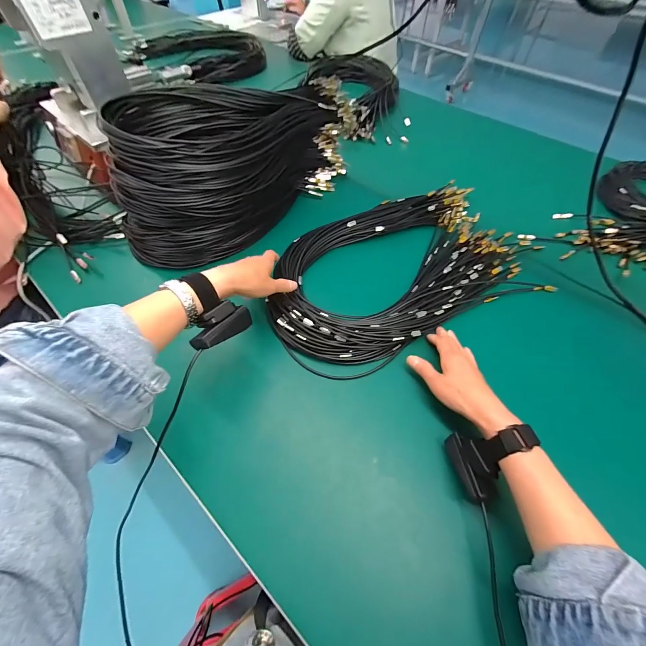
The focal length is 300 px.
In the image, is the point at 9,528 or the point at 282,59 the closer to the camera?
the point at 9,528

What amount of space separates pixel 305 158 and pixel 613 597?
0.730 m

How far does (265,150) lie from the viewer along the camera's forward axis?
0.510 m

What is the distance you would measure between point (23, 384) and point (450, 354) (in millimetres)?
420

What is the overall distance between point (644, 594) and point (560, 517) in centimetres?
5.7

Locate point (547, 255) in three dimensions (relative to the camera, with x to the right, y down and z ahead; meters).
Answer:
(0.445, -0.134, 0.584)

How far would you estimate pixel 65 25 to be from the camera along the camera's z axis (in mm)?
483

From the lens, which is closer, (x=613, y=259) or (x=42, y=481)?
(x=42, y=481)

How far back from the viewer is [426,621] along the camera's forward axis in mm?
302

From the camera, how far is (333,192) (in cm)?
72.4

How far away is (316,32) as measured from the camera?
114.4 cm

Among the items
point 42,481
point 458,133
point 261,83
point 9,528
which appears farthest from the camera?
point 261,83

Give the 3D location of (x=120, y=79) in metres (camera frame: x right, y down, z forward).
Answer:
(-0.389, -0.467, 0.565)

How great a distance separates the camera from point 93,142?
0.578m

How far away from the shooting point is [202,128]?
55.7 cm

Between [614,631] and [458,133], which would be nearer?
[614,631]

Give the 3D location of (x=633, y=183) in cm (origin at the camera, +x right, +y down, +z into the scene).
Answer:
(70.9, -31.8, 67.5)

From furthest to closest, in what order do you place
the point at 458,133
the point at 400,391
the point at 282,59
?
the point at 282,59 > the point at 458,133 > the point at 400,391

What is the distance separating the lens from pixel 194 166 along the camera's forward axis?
1.468 ft

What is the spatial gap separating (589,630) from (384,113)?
106.3 cm

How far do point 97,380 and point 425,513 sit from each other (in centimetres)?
36.3

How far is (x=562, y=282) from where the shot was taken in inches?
21.15

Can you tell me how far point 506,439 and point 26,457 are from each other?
1.288 feet
